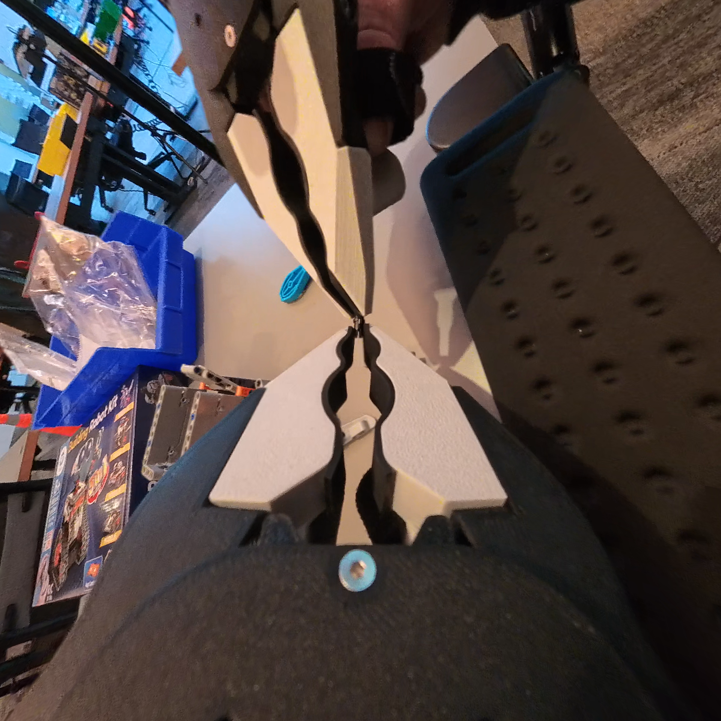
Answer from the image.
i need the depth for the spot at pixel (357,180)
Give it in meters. around 0.112 meters
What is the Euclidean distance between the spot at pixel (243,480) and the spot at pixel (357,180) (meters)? around 0.107 meters
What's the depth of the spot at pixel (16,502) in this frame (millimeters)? around 997 millimeters
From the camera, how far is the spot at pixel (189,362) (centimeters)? around 39.7 centimeters
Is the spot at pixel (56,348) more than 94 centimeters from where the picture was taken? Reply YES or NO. NO
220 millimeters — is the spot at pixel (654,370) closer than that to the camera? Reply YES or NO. YES
